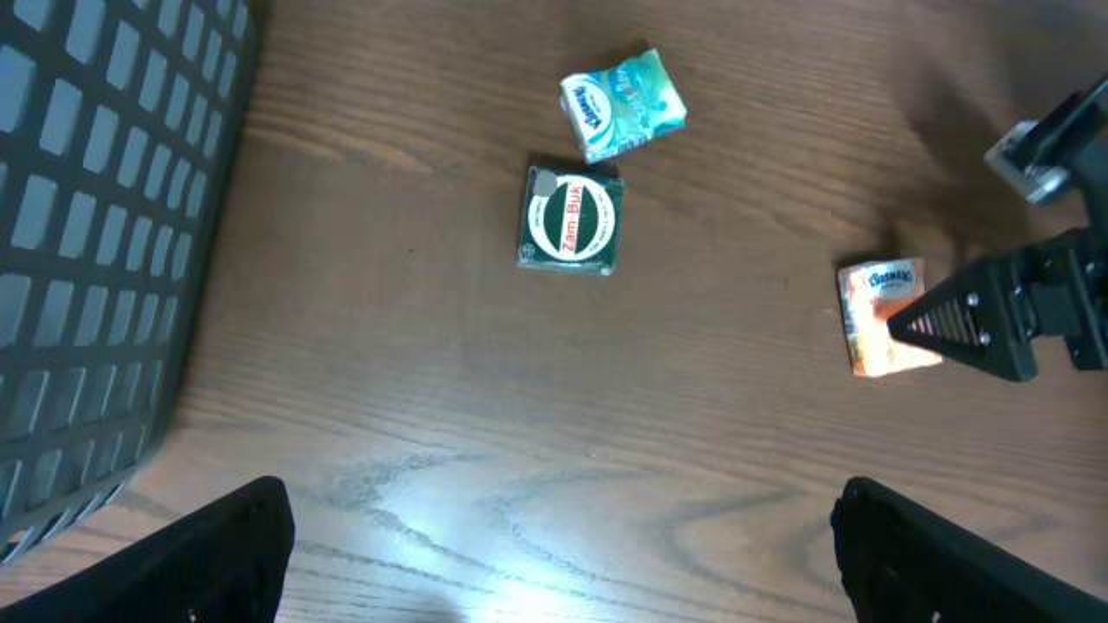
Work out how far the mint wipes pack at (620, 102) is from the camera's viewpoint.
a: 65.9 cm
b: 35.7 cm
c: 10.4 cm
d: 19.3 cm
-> b
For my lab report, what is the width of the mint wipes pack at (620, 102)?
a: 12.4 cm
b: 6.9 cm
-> b
